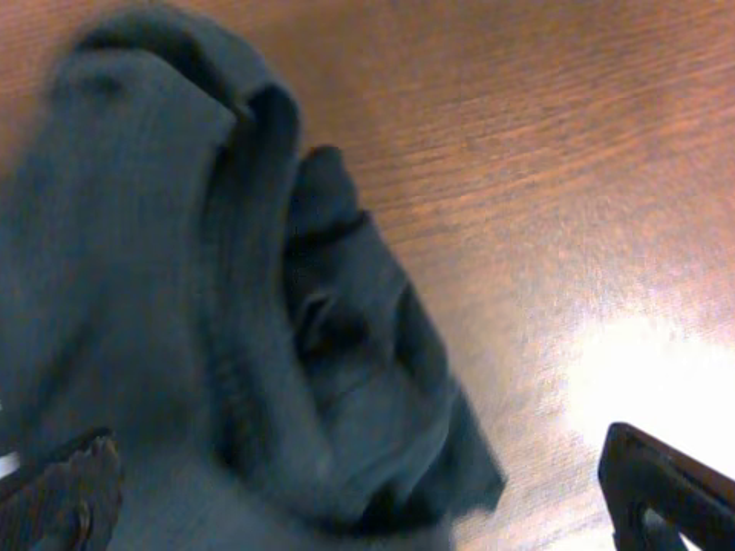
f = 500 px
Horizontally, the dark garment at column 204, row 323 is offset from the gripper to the left.
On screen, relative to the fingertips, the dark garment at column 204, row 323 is higher.
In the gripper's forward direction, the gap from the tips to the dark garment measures 3.0 inches.
